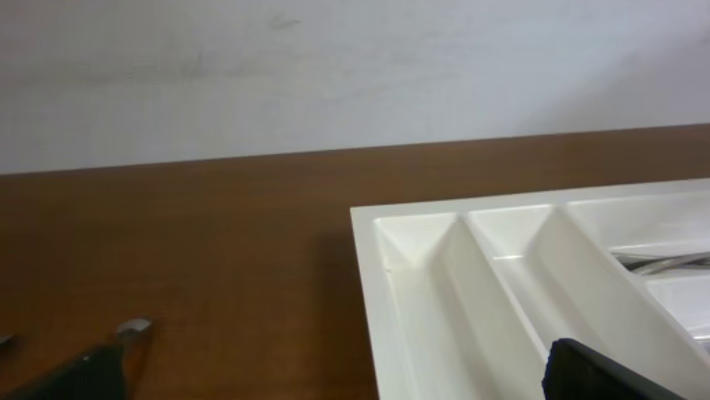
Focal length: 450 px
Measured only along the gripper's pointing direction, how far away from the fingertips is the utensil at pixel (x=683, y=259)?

roughly 24.1 cm

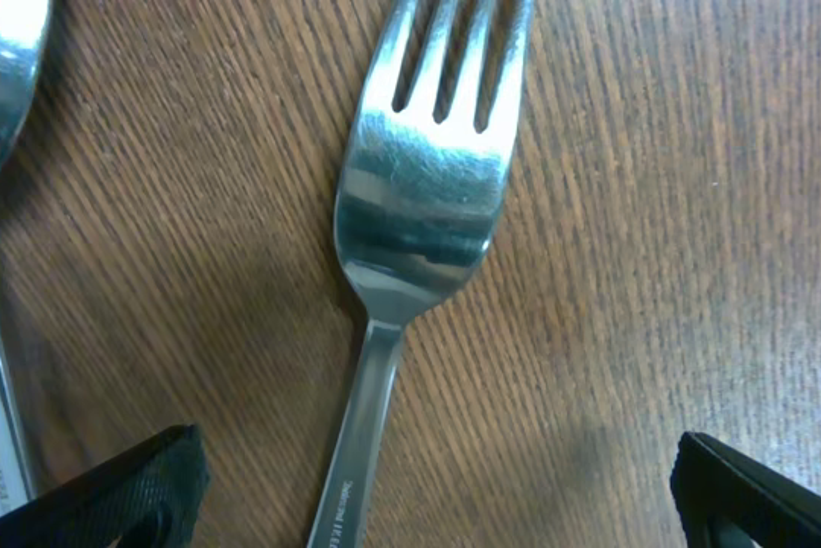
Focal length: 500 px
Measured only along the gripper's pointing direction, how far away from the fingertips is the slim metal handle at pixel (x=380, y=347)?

roughly 1.5 cm

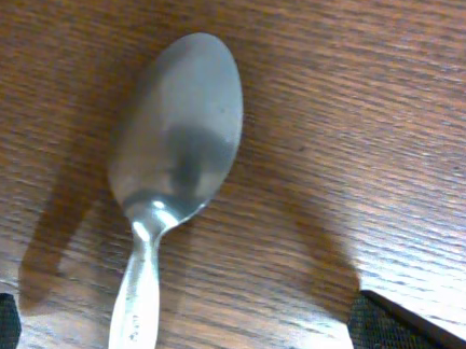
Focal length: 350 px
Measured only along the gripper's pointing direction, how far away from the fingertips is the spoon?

roughly 0.5 cm

